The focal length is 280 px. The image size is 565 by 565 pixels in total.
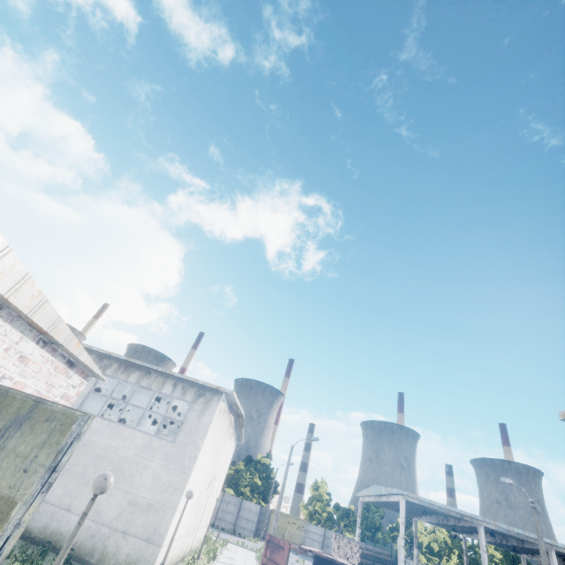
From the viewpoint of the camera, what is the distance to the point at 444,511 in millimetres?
25594

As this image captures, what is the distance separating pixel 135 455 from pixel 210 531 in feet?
78.0

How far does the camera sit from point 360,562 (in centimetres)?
2412

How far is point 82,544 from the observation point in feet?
38.9

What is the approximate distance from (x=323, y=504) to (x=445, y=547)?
1990cm

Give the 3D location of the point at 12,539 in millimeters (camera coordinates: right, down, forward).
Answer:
(-2141, 2042, 2242)

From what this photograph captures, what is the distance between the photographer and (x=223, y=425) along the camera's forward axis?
18.8 meters

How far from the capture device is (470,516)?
83.0 feet

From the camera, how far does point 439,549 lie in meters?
44.8

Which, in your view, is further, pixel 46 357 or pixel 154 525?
pixel 154 525

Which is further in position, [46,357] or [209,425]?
[209,425]

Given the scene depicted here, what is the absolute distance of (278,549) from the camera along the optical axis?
8844 mm

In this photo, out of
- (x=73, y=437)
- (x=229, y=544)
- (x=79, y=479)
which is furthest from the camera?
(x=229, y=544)

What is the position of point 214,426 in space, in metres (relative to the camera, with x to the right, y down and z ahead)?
(-3.86, 8.25, 16.16)

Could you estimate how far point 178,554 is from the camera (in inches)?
618

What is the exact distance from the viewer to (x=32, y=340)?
16.3 ft

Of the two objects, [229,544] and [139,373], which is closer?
[139,373]

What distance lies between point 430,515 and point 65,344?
42678mm

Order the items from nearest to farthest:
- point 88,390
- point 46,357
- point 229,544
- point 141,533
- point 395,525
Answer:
point 46,357 < point 141,533 < point 88,390 < point 229,544 < point 395,525

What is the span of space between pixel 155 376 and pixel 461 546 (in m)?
62.5

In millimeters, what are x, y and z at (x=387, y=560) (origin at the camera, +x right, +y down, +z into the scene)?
(9721, 25799, 26250)

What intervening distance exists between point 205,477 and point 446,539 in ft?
175

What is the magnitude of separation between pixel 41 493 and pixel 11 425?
787mm
